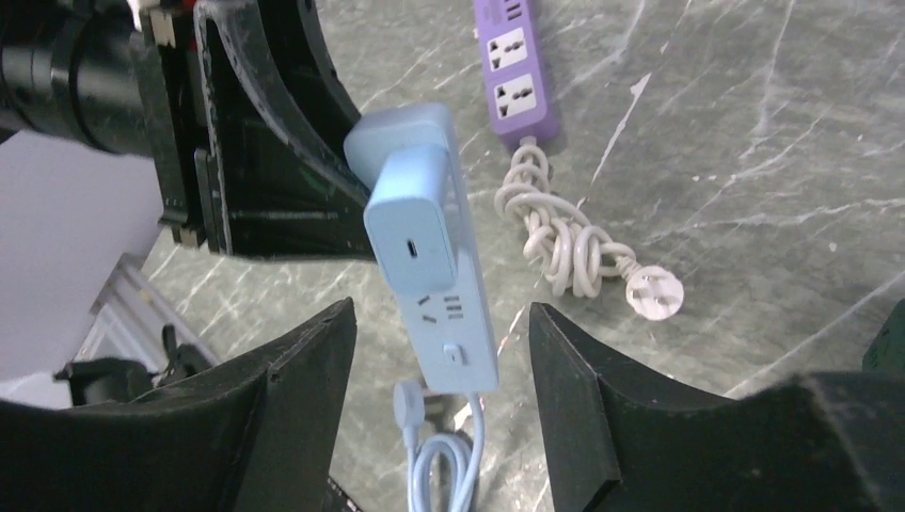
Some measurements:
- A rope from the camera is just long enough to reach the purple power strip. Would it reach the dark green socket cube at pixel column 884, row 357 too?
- yes
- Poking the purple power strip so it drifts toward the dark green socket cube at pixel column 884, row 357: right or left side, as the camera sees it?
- left
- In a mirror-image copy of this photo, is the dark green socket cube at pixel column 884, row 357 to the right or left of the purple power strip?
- left
